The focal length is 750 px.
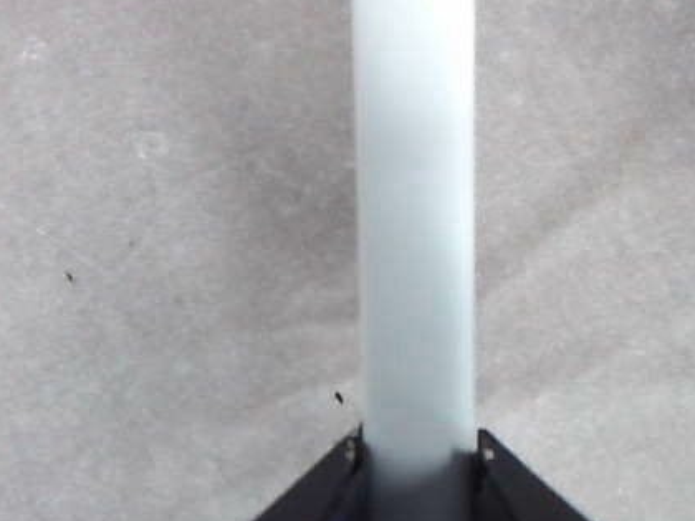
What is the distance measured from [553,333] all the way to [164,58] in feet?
0.70

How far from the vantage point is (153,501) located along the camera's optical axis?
0.30 m

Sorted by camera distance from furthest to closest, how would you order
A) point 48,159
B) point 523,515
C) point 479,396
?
1. point 48,159
2. point 479,396
3. point 523,515

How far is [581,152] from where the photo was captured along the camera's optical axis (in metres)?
0.33

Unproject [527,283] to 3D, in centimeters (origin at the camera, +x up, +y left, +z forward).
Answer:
(-1.0, -7.7, 31.6)

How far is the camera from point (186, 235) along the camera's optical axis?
33.3 cm

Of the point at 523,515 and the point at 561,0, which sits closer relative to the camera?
the point at 523,515

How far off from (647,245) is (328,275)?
0.14 metres

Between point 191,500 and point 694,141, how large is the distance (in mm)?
266

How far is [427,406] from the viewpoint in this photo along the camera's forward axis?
0.363ft

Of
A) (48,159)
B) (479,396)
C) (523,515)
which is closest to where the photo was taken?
(523,515)

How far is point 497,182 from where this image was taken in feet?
1.09

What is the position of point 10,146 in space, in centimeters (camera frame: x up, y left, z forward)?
(5.0, 14.7, 35.1)

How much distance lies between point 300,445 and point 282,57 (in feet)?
0.58

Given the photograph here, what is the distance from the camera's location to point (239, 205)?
0.34m

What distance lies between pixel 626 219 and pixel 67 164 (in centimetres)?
24.6

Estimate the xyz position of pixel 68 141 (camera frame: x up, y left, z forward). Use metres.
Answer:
(0.052, 0.122, 0.350)

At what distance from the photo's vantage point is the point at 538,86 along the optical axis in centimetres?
34.4

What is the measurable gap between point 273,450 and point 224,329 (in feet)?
0.18

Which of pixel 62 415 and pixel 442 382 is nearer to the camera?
pixel 442 382

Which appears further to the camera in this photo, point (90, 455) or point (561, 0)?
point (561, 0)

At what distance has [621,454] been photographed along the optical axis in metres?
0.29

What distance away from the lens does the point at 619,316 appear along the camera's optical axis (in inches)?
12.19
